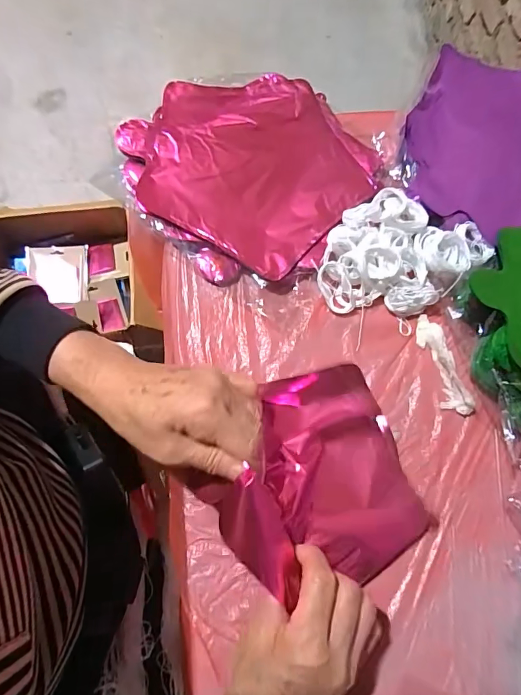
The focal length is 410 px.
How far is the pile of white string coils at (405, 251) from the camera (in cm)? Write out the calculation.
Opposite edges: (323, 252), (494, 251)
Real size ≈ 17.5 cm
Size in the image = √((494 − 323)² + (252 − 251)²) = 171 px
Depth = focal length × real size ÷ size in the image = 410 × 17.5 ÷ 171 = 42.0 cm
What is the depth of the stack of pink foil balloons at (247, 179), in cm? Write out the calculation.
Opposite edges: (167, 84), (321, 243)
Real size ≈ 23.7 cm
Size in the image = √((321 − 167)² + (243 − 84)²) = 221 px
Depth = focal length × real size ÷ size in the image = 410 × 23.7 ÷ 221 = 44.0 cm
